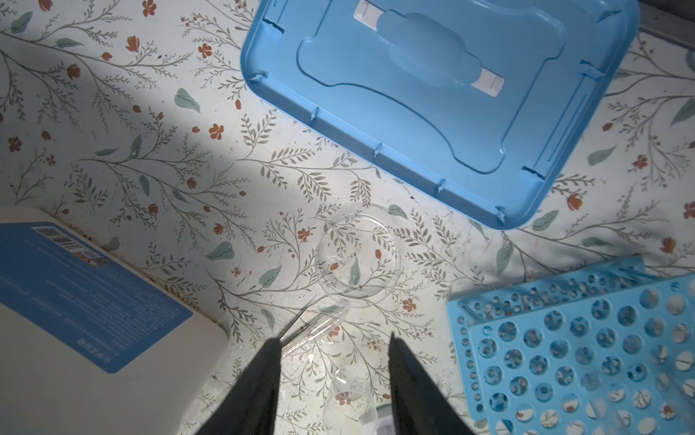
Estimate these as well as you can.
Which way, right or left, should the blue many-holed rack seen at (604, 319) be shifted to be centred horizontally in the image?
Left
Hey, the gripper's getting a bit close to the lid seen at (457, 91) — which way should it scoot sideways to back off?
Left
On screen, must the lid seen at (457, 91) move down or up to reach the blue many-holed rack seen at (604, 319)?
Down
